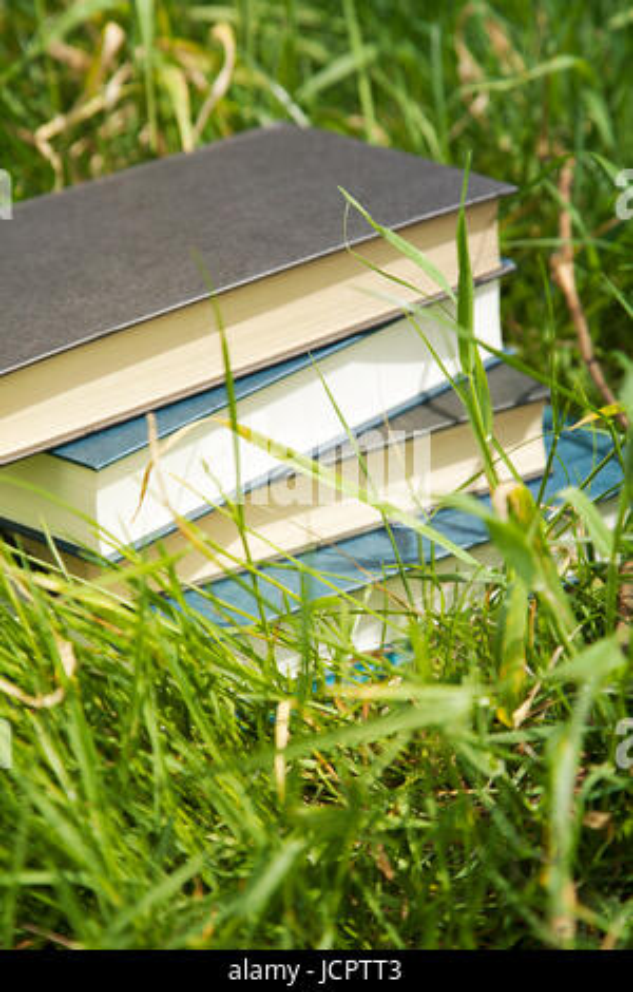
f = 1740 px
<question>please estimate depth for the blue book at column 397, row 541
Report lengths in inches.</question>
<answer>Estimated at 26.7in.</answer>
